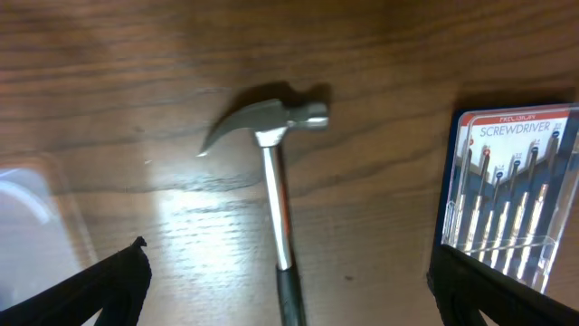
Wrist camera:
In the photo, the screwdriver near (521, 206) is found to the right of the gripper.
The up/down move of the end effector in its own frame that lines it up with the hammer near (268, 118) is 3 centimeters up.
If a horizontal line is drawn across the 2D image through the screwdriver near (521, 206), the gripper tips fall below it.
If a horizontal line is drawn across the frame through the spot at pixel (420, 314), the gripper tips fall above it.
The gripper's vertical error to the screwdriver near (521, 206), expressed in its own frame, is 3 centimeters down.
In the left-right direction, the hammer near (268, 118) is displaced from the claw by 1 centimeter left.
